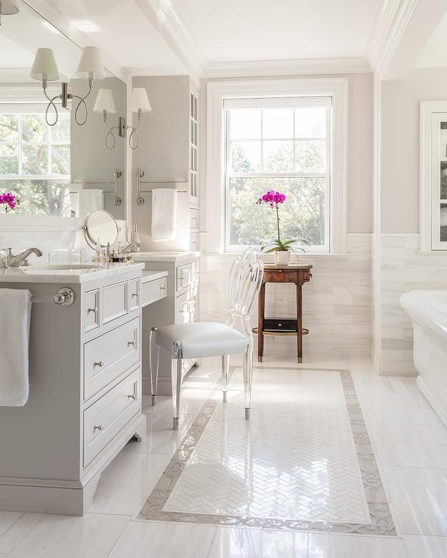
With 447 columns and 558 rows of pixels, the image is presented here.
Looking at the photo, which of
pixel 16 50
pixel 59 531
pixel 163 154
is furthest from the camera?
pixel 163 154

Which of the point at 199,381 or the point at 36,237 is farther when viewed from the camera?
the point at 199,381

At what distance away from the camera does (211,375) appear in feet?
15.1

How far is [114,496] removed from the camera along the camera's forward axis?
7.91 ft

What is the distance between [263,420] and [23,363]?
5.53 ft

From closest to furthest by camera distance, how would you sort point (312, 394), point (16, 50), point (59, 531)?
point (59, 531) → point (16, 50) → point (312, 394)

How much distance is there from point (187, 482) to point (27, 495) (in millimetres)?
657

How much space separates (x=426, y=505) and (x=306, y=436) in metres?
0.93

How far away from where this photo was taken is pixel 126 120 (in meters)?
4.71

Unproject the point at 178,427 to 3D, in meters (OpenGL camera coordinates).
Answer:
(-0.25, -0.82, -3.31)

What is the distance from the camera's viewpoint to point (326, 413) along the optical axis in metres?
3.61

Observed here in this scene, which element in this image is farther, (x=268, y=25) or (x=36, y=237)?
(x=268, y=25)

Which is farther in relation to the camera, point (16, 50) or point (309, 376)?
point (309, 376)

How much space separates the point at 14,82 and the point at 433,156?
123 inches

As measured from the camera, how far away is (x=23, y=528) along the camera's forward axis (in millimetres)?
2133

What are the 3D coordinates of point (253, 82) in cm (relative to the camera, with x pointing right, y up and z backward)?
(26, 172, -527)

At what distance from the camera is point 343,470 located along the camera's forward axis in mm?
2715

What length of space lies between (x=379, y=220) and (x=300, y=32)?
1529mm

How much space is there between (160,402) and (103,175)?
163 centimetres

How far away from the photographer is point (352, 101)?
518 cm

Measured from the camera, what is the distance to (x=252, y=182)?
5.46 m

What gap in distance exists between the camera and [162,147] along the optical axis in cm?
496

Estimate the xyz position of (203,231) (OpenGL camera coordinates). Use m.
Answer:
(-0.18, 0.43, -5.44)
